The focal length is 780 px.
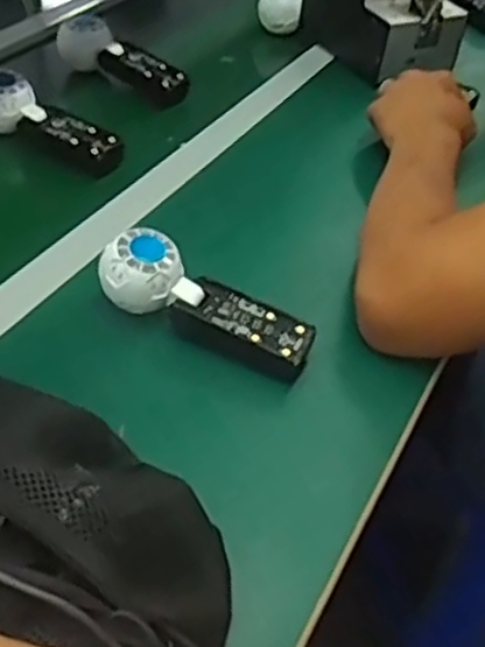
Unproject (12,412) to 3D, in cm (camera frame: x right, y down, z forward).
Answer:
(-13.2, 5.1, 44.0)

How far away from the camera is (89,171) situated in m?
0.779

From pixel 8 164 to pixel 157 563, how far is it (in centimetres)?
54.9

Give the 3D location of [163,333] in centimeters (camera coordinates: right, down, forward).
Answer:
(-6.0, 0.8, 59.3)

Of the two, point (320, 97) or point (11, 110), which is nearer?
point (11, 110)

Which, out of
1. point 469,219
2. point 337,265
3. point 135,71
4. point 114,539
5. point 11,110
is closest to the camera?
point 114,539

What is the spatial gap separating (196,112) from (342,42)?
23.4 cm

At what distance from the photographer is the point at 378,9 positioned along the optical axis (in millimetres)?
965

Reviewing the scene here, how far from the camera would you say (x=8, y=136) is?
811 mm

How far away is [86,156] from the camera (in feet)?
2.544

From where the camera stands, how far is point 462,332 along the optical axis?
0.585 metres

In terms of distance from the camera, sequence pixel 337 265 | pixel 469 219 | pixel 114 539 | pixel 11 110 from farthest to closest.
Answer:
pixel 11 110, pixel 337 265, pixel 469 219, pixel 114 539

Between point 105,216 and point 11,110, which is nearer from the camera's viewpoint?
point 105,216

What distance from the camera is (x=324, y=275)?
2.171ft

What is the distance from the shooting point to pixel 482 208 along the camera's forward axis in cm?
56.8

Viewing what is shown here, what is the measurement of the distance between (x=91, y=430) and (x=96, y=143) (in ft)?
1.279

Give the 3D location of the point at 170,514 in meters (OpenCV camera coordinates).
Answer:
(-0.041, 0.110, 0.444)

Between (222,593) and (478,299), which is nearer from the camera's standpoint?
(222,593)

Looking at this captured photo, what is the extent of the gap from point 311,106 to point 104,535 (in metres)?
0.656

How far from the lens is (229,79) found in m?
1.134

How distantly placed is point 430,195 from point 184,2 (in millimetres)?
1647

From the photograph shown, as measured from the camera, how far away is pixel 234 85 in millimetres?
1141

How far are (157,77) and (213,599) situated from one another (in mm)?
656
